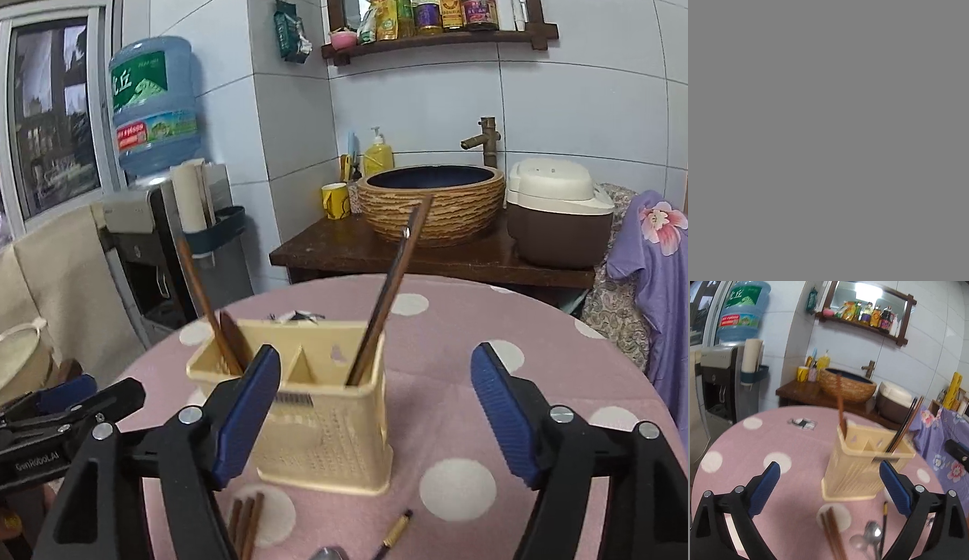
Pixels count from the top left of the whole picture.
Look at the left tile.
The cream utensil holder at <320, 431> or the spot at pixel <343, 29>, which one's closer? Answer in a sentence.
Pretty sure it's the cream utensil holder at <320, 431>.
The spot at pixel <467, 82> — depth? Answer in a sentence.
The camera is 84.8 cm from the spot at pixel <467, 82>.
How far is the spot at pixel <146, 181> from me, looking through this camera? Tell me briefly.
About 77.4 cm from the camera.
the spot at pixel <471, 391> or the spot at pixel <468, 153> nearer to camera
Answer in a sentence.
The spot at pixel <471, 391> is closer.
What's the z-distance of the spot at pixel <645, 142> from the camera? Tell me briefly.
Depth: 64.6 cm.
